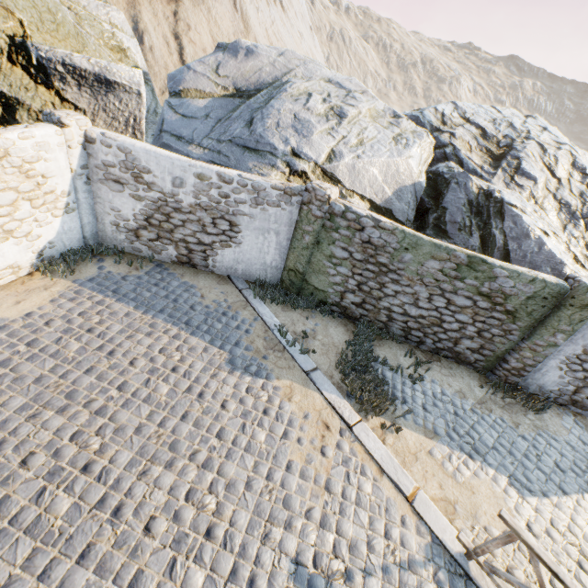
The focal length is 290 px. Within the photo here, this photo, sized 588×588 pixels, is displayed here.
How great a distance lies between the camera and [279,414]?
5664mm

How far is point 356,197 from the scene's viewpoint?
8781 mm

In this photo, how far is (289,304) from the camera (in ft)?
26.9

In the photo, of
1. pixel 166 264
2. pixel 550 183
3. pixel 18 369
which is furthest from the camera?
pixel 550 183

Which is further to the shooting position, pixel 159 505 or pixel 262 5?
pixel 262 5

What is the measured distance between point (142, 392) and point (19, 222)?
184 inches

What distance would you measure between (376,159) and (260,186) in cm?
386

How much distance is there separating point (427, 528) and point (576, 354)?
5698 mm

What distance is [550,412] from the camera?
7.62 metres

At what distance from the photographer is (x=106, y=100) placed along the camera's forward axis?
7.55 metres

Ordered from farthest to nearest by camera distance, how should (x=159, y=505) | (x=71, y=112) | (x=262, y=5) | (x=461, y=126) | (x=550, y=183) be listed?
(x=262, y=5), (x=461, y=126), (x=550, y=183), (x=71, y=112), (x=159, y=505)

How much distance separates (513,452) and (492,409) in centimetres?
105

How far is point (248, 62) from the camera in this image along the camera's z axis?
1114 cm

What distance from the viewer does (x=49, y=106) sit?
7176 mm

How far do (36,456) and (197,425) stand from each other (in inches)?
86.6

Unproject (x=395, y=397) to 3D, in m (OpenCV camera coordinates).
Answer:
(2.24, 2.28, 6.49)

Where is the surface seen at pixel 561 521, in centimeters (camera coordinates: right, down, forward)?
(490, 416, 538)

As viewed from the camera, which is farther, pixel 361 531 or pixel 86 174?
pixel 86 174

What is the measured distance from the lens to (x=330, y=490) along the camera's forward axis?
4.83 meters

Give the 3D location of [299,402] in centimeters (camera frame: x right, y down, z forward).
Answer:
(10, 221, 598)

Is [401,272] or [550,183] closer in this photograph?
[401,272]

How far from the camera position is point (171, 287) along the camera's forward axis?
777 centimetres

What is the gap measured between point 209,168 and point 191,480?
641cm
